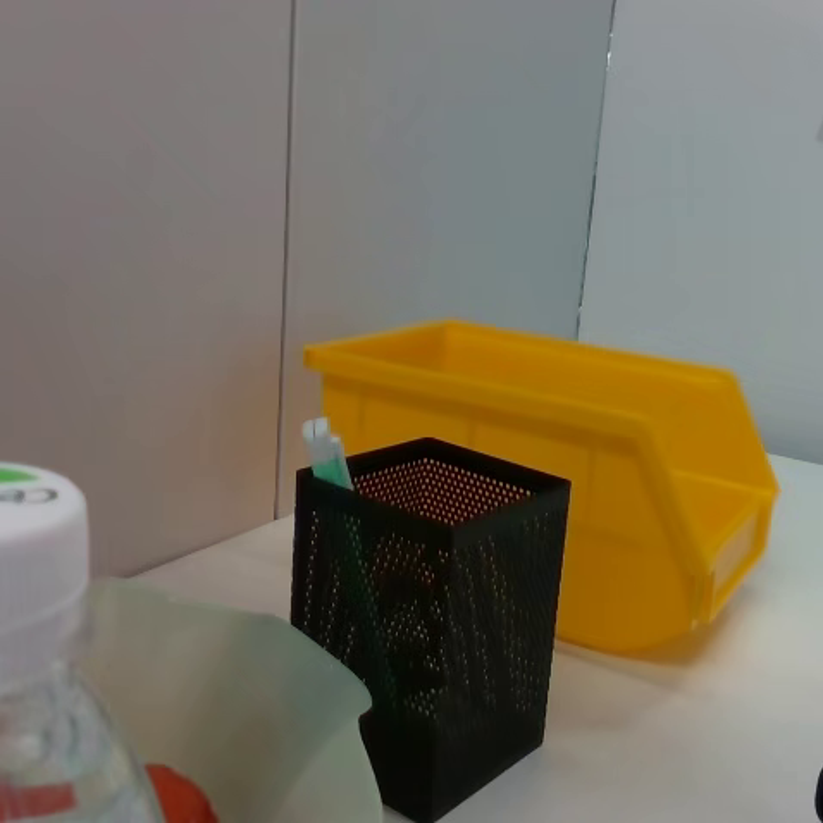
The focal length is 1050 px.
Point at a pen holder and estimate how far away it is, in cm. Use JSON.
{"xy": [426, 565], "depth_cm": 34.2}
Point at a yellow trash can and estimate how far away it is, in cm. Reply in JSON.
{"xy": [651, 439], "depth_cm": 45.2}
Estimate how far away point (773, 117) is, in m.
0.884
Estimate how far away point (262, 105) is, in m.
0.548
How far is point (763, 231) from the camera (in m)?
0.904
